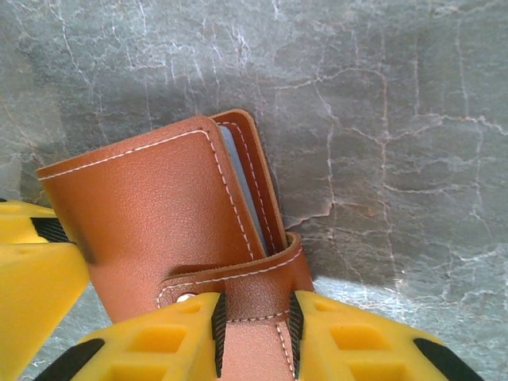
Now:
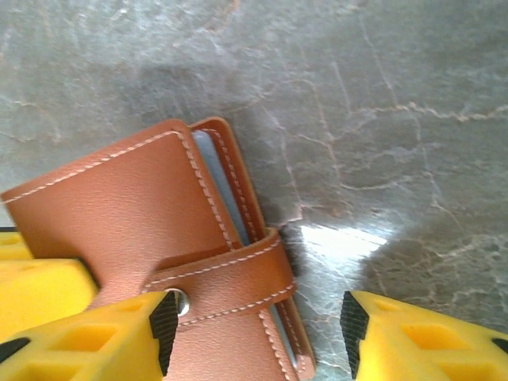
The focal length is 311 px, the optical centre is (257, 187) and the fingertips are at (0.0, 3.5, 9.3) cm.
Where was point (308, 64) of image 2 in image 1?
[385, 56]
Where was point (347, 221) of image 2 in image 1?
[379, 222]
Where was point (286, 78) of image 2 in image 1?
[354, 66]
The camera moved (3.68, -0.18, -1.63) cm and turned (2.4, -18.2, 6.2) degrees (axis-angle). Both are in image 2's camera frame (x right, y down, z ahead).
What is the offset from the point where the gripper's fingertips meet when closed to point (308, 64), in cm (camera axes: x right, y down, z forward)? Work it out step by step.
Match in image 1: (385, 56)
Lens distortion: small
Corrected for the turn = (385, 56) rotated by (-2.4, 18.2, -6.2) degrees = (500, 25)
Shift in x = 500 - 308 = 192 px
Pixels from centre = 500 - 257 = 243 px
Depth = (focal length * move right - pixels from centre * move ahead) / shift = (311 * 3.68 - 243 * (-1.63)) / 192 = (1144.48 - (-396.09)) / 192 = 1540.57 / 192 = 8.0 cm
Right of the camera = (x - centre x) * depth / focal length = (308 - 257) * 8.0 / 311 = 1.3 cm
Down from the camera = (y - centre y) * depth / focal length = (64 - 187) * 8.0 / 311 = -3.2 cm
Offset = (right, down, depth) - fingertips = (1.3, -3.2, 8.0) - (0.0, 3.5, 9.3) = (1.3, -6.7, -1.3) cm
Between the fingers? no
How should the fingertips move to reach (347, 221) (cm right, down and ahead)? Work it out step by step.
Match in image 1: (379, 222)
Lens distortion: small
Corrected for the turn = (379, 222) rotated by (-2.4, 18.2, -6.2) degrees = (520, 222)
Shift in x = 520 - 347 = 173 px
Pixels from centre = 520 - 257 = 263 px
Depth = (focal length * move right - pixels from centre * move ahead) / shift = (311 * 3.68 - 263 * (-1.63)) / 173 = (1144.48 - (-428.69)) / 173 = 1573.17 / 173 = 9.1 cm
Right of the camera = (x - centre x) * depth / focal length = (347 - 257) * 9.1 / 311 = 2.6 cm
Down from the camera = (y - centre y) * depth / focal length = (221 - 187) * 9.1 / 311 = 1.0 cm
Offset = (right, down, depth) - fingertips = (2.6, 1.0, 9.1) - (0.0, 3.5, 9.3) = (2.6, -2.5, -0.2) cm
Between the fingers? no
